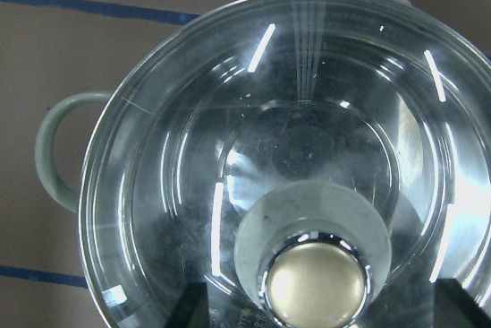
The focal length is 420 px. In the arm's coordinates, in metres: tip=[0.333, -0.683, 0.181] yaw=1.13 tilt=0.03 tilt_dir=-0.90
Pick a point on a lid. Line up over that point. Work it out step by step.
Lid: at (448, 177)
Spot straight below the gripper: (318, 293)
Offset right in the image ≈ 0.073 m
Offset up in the image ≈ 0.030 m
Image right, in the arm's axes = (cos(yaw), sin(yaw)) = (cos(1.13), sin(1.13)) = (0.427, 0.904)
Image up, in the arm's axes = (-sin(yaw), cos(yaw)) = (-0.904, 0.427)
Move = offset right * image right + offset up * image up = 0.073 * (0.427, 0.904) + 0.030 * (-0.904, 0.427) = (0.004, 0.079) m
Target = tip + move = (0.333, -0.683) + (0.004, 0.079) = (0.337, -0.604) m
Length of the move = sqrt(0.004^2 + 0.079^2) = 0.079 m
Lined up before the move (within 0.02 m)? 0.079 >= 0.02, so no
